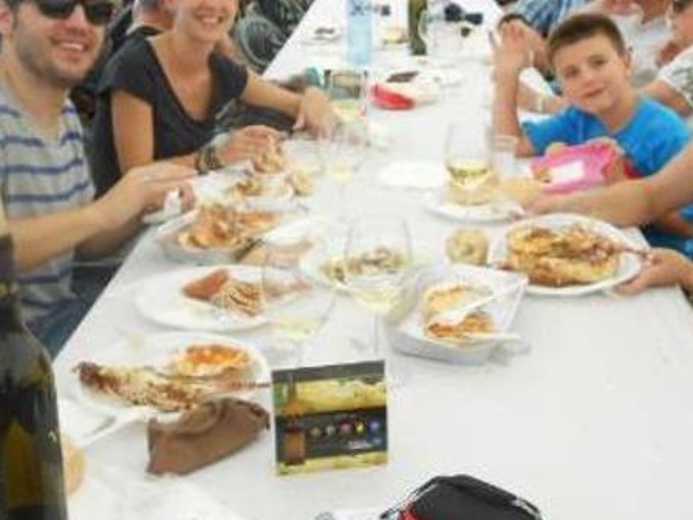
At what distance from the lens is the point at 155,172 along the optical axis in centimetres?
213

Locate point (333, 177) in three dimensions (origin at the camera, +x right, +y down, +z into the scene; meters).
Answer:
(-0.03, -0.19, 2.44)

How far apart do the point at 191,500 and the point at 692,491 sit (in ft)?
1.96

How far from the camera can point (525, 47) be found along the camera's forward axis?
124 inches

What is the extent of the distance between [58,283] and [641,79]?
106 inches

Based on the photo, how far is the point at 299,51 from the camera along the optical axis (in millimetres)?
4499

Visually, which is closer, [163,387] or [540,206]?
[163,387]

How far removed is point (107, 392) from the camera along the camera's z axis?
4.81 ft

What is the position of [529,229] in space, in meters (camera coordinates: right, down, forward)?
(0.37, -0.06, 2.09)

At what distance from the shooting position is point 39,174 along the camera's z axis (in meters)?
2.22

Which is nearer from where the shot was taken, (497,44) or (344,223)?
(344,223)

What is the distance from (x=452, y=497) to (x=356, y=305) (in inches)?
28.4

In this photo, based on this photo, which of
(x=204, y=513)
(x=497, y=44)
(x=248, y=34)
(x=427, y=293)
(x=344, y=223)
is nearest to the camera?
(x=204, y=513)

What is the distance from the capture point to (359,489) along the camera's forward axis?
4.22 feet

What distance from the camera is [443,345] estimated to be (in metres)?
1.59

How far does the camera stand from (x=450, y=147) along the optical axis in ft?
8.06

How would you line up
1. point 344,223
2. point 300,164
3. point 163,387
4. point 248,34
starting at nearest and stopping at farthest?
point 163,387, point 344,223, point 300,164, point 248,34

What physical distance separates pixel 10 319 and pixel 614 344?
100 centimetres

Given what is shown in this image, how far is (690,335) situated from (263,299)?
69 centimetres

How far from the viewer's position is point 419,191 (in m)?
2.50

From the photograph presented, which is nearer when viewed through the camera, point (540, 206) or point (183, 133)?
point (540, 206)

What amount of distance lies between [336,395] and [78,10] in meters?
1.28

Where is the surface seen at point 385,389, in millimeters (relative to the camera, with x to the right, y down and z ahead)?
(50, 161, 1317)
